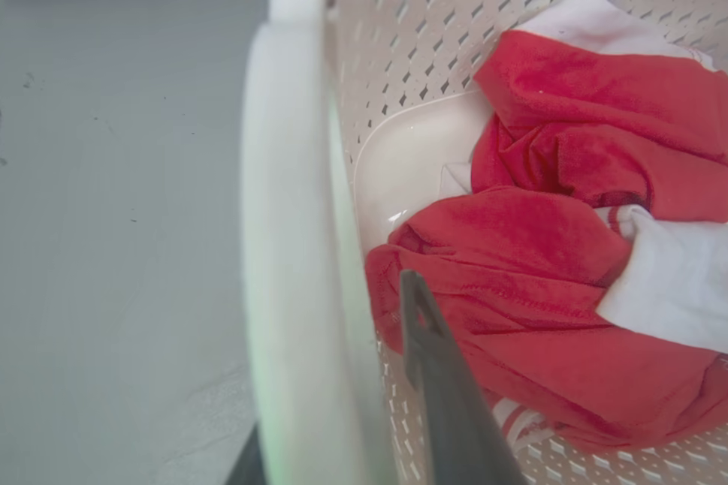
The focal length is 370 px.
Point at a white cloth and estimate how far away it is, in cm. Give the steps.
Location: (684, 297)
Endpoints: (686, 345), (712, 223)
Size in pixels = √((712 − 686)² + (345 − 223)²) = 125 px
Real size ≈ 6.0 cm
Distance = focal length × real size ÷ size in pixels = 370 × 6.0 ÷ 125 = 17.8 cm
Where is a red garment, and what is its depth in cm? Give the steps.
Location: (614, 130)
Endpoints: (526, 405), (704, 70)
Size in pixels = √((704 − 526)² + (405 − 70)²) = 379 px
Real size ≈ 18.6 cm
Distance = focal length × real size ÷ size in pixels = 370 × 18.6 ÷ 379 = 18.2 cm
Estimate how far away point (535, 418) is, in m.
0.184
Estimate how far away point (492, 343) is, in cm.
17.0
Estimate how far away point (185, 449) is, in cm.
20.7
